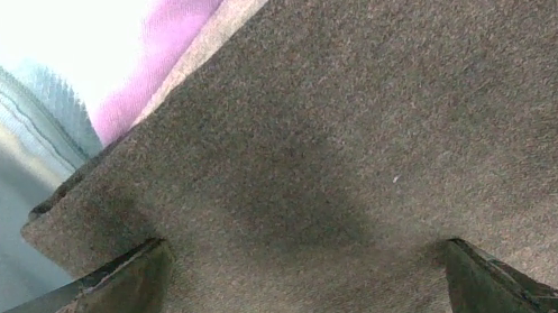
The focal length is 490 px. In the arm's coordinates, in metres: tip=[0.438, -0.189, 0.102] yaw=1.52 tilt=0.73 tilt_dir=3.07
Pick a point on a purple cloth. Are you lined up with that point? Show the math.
Purple cloth: at (186, 6)
Spot straight below the gripper: (305, 251)
Error right in the image ≈ -0.037 m
Error up in the image ≈ 0.073 m
Image right, in the arm's axes = (cos(yaw), sin(yaw)) = (cos(1.52), sin(1.52)) = (0.051, 0.999)
Image up, in the arm's axes = (-sin(yaw), cos(yaw)) = (-0.999, 0.051)
Move = error right × image right + error up × image up = -0.037 × (0.051, 0.999) + 0.073 × (-0.999, 0.051) = (-0.075, -0.033) m
New position = tip + move = (0.438, -0.189) + (-0.075, -0.033) = (0.363, -0.222) m
Distance to move = √((-0.075)² + (-0.033)²) = 0.082 m
Lined up (within 0.02 m)? 0.082 ≥ 0.02, so no
